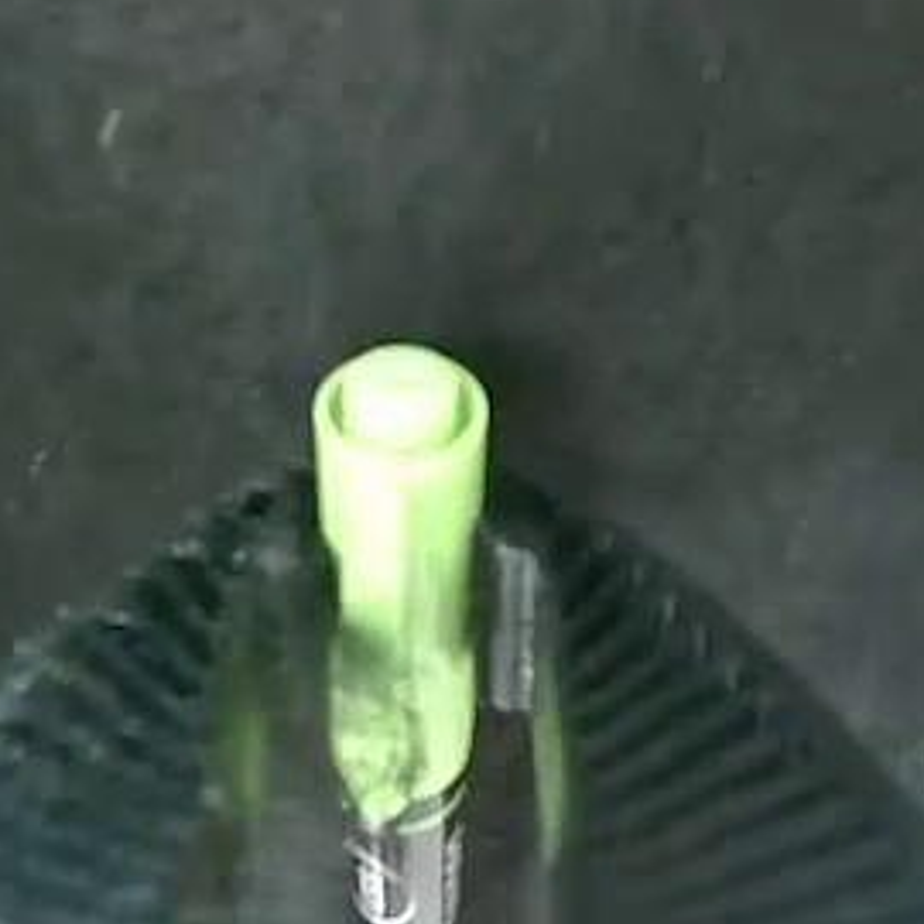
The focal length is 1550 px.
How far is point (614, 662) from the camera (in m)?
0.11
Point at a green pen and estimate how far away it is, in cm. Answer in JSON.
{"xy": [405, 415], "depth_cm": 11.3}
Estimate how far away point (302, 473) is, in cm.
13.0
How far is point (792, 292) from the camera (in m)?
0.12
